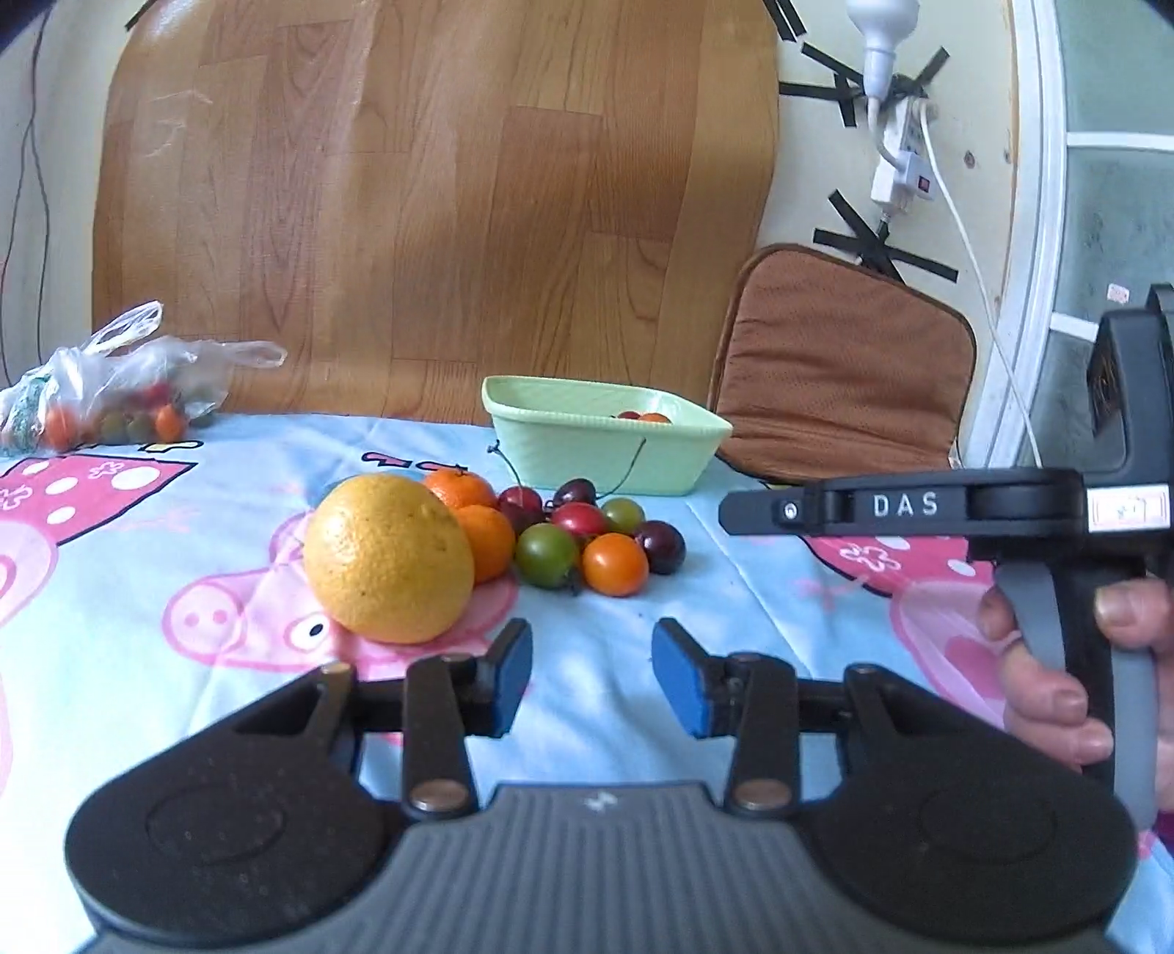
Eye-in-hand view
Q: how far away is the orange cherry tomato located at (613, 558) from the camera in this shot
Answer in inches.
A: The camera sees the orange cherry tomato located at (613, 558) at a depth of 9.7 inches.
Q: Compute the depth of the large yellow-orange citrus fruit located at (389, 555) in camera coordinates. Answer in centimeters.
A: The distance between the lens and the large yellow-orange citrus fruit located at (389, 555) is 17.0 centimeters.
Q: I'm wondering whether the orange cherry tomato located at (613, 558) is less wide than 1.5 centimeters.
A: no
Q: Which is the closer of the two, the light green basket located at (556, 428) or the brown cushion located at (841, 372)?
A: Of the light green basket located at (556, 428) and the brown cushion located at (841, 372), the lower depth value goes to the light green basket.
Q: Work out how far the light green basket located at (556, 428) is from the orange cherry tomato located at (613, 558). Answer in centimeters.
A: The orange cherry tomato located at (613, 558) lies at a distance from the light green basket located at (556, 428) of about 12.0 centimeters.
